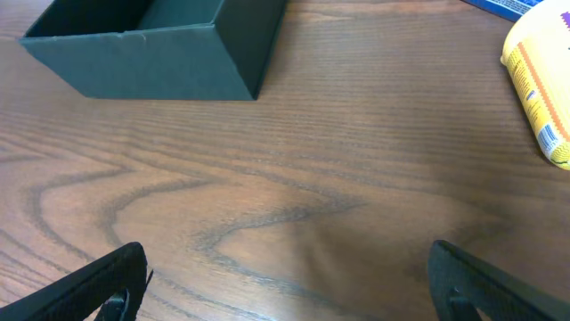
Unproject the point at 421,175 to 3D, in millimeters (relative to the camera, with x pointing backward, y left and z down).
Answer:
(-184, -89, 10)

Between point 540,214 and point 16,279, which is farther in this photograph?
point 16,279

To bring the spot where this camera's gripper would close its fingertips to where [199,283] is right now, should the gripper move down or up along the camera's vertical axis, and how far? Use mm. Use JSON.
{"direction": "down", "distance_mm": 45}

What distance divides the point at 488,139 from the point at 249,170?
0.161m

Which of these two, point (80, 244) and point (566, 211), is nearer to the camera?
point (566, 211)

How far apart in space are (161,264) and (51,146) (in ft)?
0.641

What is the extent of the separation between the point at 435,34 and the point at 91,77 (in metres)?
0.307

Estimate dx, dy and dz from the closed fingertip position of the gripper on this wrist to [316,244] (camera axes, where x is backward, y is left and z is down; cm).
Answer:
(-8.5, -2.1, 1.8)

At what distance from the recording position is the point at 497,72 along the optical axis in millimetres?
204

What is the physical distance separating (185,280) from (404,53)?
0.237 metres

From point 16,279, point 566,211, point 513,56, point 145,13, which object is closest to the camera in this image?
point 566,211

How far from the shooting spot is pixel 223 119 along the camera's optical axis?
24.8cm

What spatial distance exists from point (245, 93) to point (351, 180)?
114mm

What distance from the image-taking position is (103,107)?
11.75 inches

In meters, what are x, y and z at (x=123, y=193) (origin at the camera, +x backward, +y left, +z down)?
(-0.238, 0.132, 0.028)

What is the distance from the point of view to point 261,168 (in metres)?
0.215

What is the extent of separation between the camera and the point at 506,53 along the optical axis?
0.182 meters

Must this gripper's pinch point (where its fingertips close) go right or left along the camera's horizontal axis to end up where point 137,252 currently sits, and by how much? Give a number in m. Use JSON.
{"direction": "left", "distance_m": 0.046}

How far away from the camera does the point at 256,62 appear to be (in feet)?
0.809

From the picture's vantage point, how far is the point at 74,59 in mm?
248

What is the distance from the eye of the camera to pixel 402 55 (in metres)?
0.233

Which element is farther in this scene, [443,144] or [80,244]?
[80,244]

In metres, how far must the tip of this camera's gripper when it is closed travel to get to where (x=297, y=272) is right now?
0.087

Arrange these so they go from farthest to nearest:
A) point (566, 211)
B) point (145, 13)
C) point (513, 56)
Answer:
point (145, 13)
point (513, 56)
point (566, 211)

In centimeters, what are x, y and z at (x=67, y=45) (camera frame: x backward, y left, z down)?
(-23.3, 17.5, -9.2)

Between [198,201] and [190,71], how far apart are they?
0.102 meters

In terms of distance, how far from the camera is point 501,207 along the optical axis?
164mm
